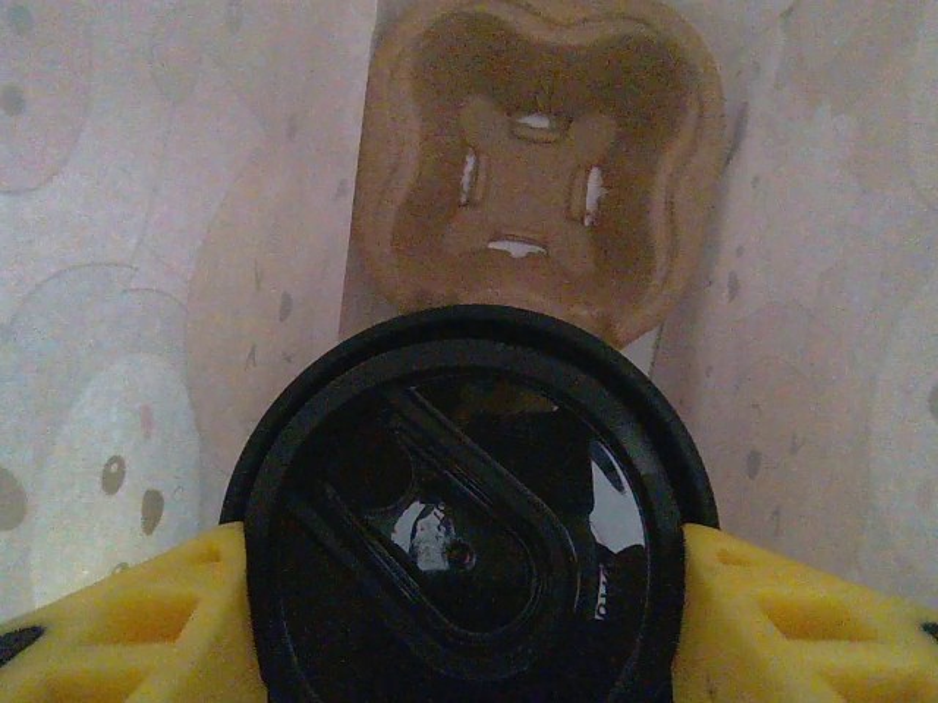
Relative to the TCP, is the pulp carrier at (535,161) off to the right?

Yes.

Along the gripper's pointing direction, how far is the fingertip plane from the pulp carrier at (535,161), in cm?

14.6 centimeters.

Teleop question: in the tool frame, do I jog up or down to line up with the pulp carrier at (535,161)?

Up.

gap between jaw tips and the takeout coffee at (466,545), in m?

0.012 meters.

